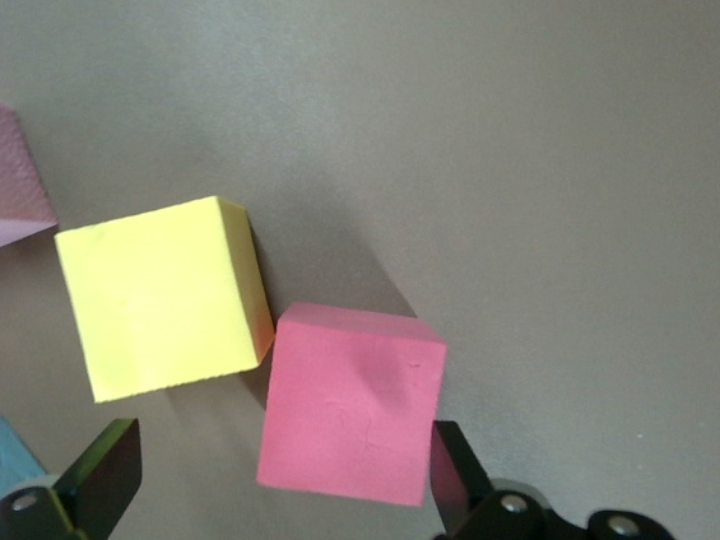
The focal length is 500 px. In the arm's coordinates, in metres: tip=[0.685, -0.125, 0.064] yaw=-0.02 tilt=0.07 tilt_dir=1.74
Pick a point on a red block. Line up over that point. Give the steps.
Red block: pixel (351, 403)
Going straight down, the gripper lands at: (287, 437)
Offset right in the image ≈ 0.023 m
Offset up in the image ≈ 0.012 m
Image right, in the arm's axes = (cos(yaw), sin(yaw)) = (cos(-0.02), sin(-0.02)) = (1.000, -0.020)
Image up, in the arm's axes = (-sin(yaw), cos(yaw)) = (0.020, 1.000)
Move = offset right × image right + offset up × image up = 0.023 × (1.000, -0.020) + 0.012 × (0.020, 1.000) = (0.023, 0.012) m
Goal = tip + move = (0.685, -0.125) + (0.023, 0.012) = (0.708, -0.113) m
Length of the move = √(0.023² + 0.012²) = 0.026 m
Lined up to begin with (within 0.02 m)? 0.026 ≥ 0.02, so no
